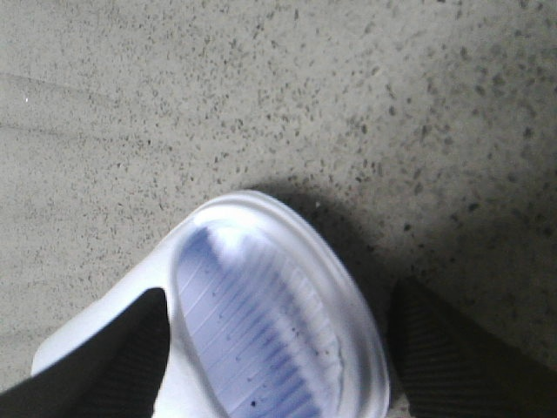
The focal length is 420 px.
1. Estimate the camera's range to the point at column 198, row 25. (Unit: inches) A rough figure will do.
About 8 in
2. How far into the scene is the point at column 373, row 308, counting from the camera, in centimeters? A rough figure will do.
About 13 cm
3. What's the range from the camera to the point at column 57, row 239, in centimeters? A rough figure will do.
About 29 cm
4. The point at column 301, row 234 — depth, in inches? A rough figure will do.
About 5 in
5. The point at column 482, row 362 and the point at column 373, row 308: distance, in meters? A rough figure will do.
About 0.06 m
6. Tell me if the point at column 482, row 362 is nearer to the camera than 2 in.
No
